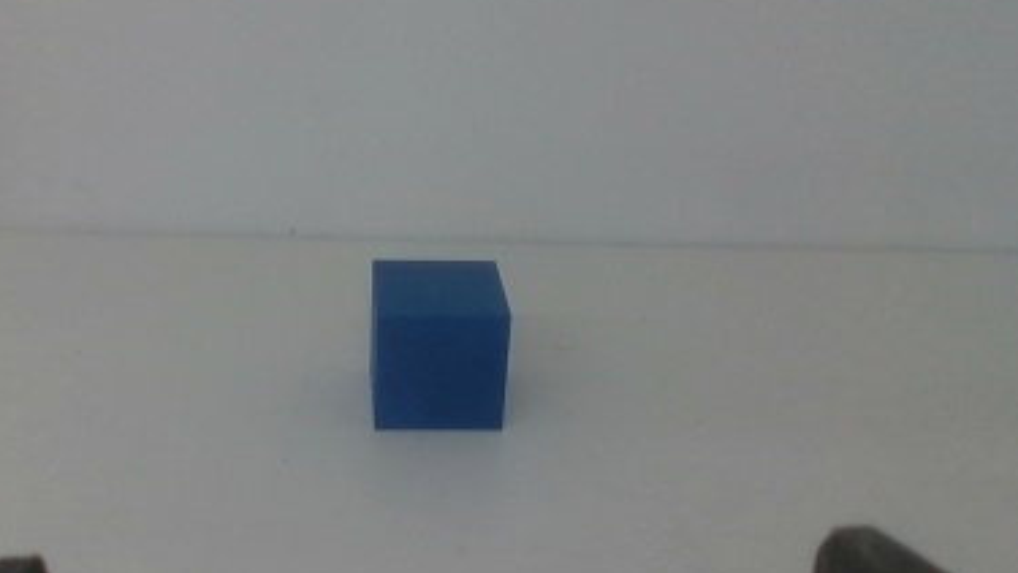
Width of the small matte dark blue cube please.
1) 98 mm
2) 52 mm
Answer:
2
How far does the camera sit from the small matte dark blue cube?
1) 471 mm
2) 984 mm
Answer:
1
